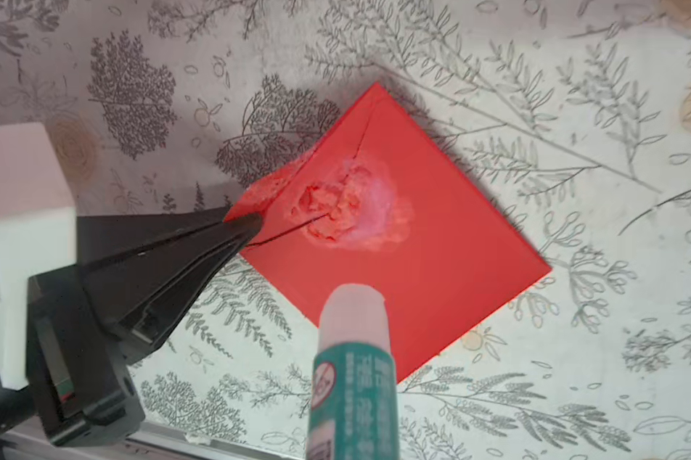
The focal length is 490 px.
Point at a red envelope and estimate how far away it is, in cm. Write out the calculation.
Pixel: (379, 216)
Opposite edges: (299, 157), (464, 332)
Size in the image = √((464 - 299)² + (332 - 157)²) = 241 px
True size ≈ 10.7 cm
Depth = focal length · true size / size in the image = 490 · 10.7 / 241 = 21.8 cm
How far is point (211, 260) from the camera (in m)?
0.222
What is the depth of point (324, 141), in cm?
22.2
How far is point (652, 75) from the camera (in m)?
0.176
